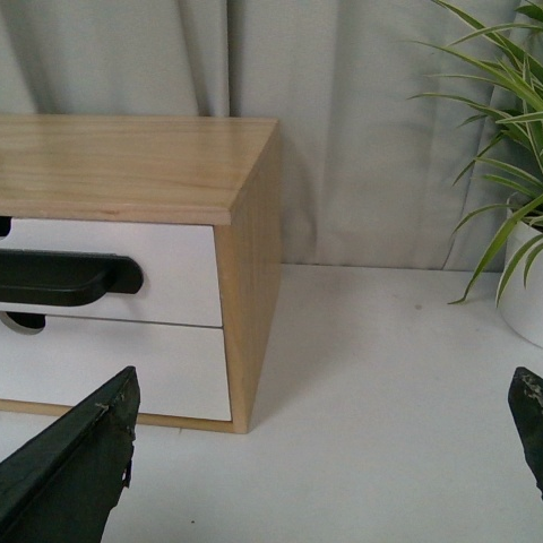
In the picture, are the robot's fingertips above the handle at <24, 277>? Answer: No.
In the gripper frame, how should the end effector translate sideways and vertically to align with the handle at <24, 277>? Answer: Move 6.8 inches left and 3.0 inches down.
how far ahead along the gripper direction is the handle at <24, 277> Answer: Looks like 6.9 inches.
